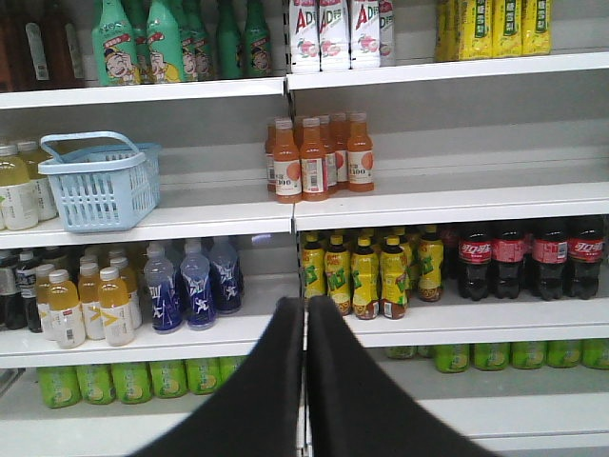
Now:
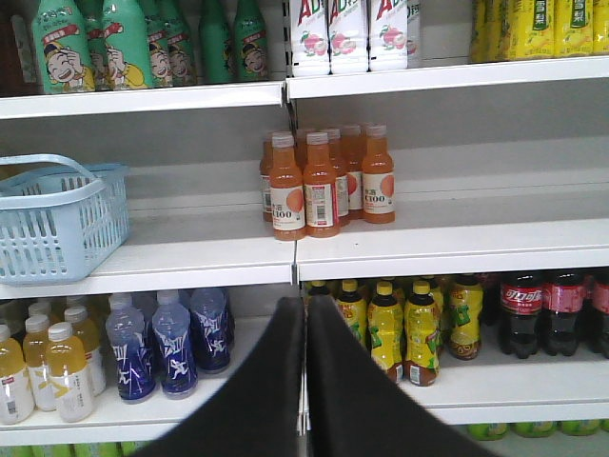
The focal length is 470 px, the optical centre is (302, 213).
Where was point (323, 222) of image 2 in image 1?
[315, 188]
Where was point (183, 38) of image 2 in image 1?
[204, 43]
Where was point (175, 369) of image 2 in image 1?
[198, 306]
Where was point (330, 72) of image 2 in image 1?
[320, 70]
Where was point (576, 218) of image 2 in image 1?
[516, 186]
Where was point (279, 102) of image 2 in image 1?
[281, 92]
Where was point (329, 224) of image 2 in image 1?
[320, 190]
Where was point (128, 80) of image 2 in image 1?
[167, 76]
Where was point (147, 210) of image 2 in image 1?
[171, 184]
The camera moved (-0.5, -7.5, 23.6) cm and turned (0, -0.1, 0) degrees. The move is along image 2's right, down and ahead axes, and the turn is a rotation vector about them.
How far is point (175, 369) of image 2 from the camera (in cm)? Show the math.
Match in image 1: (198, 306)
Lens distortion: small
Corrected for the turn = (198, 306) rotated by (0, 0.1, 0) degrees = (199, 306)
Parallax in y = 306 − 369 = -63 px
Pixels from centre = 306 − 213 = 93 px
Depth = (focal length × move down − pixels from centre × move ahead) ÷ parallax = (470 × (-7.5) − 93 × 23.6) ÷ (-63) = (-3525 − 2194.8) ÷ (-63) = -5719.8 ÷ (-63) = 90.8 cm
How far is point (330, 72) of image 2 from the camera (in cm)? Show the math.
Match in image 1: (320, 70)
Lens distortion: small
Corrected for the turn = (320, 70) rotated by (0, 0.1, 0) degrees = (321, 70)
Parallax in x = 321 − 330 = -9 px, too small to triangulate
Depth ≈ 80.3 cm
